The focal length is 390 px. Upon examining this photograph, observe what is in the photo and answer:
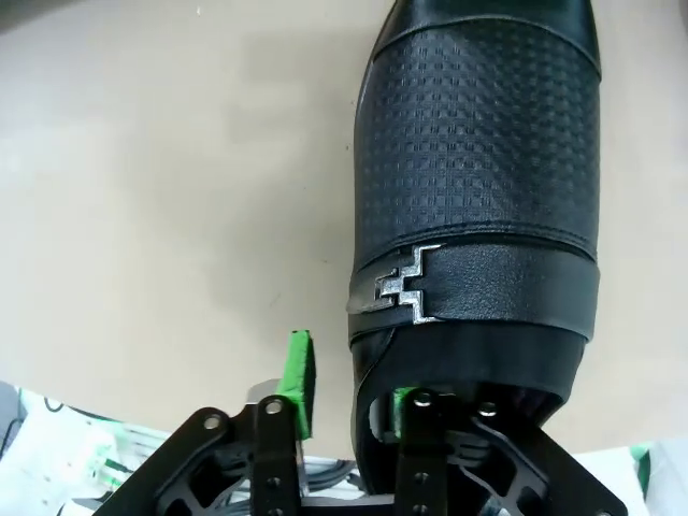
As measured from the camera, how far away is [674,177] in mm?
157

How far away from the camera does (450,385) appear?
0.345 ft

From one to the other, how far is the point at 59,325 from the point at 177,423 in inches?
4.46

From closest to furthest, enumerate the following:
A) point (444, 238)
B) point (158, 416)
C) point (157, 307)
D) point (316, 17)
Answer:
1. point (444, 238)
2. point (316, 17)
3. point (157, 307)
4. point (158, 416)

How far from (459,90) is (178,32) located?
0.419ft

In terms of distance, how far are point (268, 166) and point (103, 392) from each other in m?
0.222

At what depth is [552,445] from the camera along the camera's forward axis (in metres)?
0.082

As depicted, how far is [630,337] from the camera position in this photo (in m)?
0.203

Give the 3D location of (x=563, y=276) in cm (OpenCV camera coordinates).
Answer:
(6.2, 0.3, 9.9)

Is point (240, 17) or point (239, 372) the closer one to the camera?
point (240, 17)

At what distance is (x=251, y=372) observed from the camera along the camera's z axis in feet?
0.744

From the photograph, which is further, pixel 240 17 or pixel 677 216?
pixel 677 216

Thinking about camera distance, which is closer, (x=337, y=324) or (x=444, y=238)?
(x=444, y=238)

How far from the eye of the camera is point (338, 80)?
15.4 cm

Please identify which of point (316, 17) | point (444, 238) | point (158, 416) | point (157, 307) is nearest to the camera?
point (444, 238)

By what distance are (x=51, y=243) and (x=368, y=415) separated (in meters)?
0.216

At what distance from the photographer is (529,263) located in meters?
0.099

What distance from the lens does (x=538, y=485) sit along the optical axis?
0.073 meters

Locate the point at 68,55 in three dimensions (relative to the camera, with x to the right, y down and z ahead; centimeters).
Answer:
(-14.7, -11.3, 14.7)

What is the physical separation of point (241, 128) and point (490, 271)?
125mm

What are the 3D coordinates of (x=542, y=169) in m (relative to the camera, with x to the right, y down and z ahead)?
(0.059, -0.030, 0.104)

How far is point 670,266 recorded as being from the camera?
0.180 metres

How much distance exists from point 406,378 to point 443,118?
0.260ft
